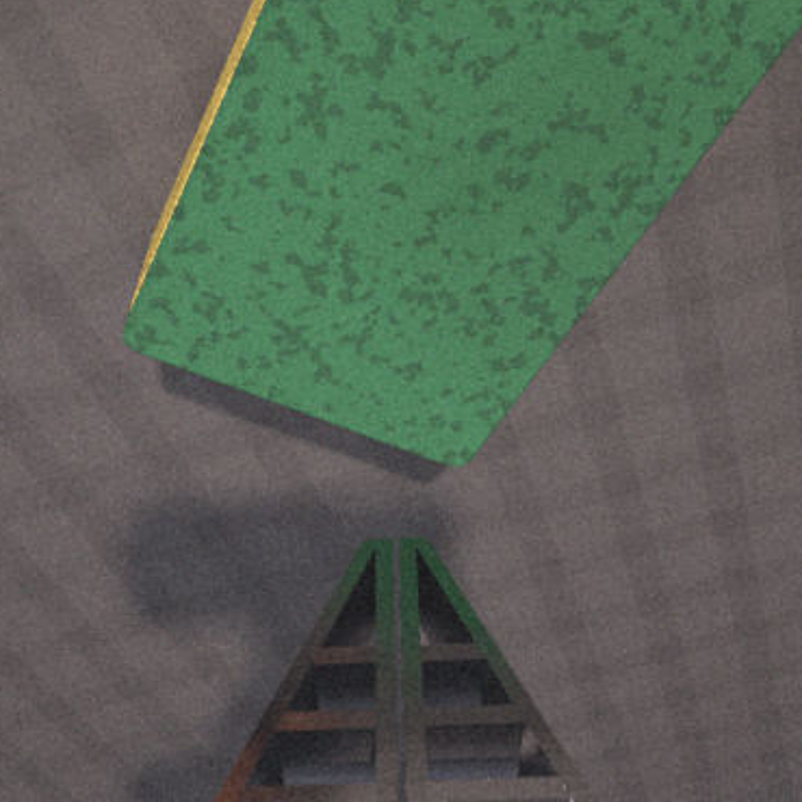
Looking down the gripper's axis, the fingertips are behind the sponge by 2.2 in.
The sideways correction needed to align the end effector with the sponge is 0.3 in right.
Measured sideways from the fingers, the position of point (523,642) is 1.5 in right.
